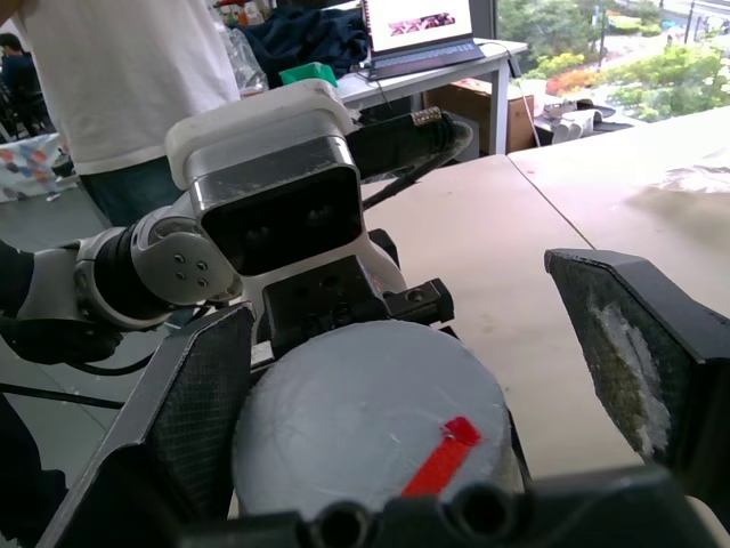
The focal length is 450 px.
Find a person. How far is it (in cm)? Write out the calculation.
Position in the image: (127, 80)
Endpoints: (52, 121), (226, 52)
Size in pixels = sqrt((226 - 52)^2 + (121 - 52)^2) = 187 px
True size ≈ 38.2 cm
Distance = focal length * true size / size in pixels = 450 * 38.2 / 187 = 91.9 cm
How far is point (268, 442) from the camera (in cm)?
7.7
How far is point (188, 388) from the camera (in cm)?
7.1
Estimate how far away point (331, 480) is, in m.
0.071
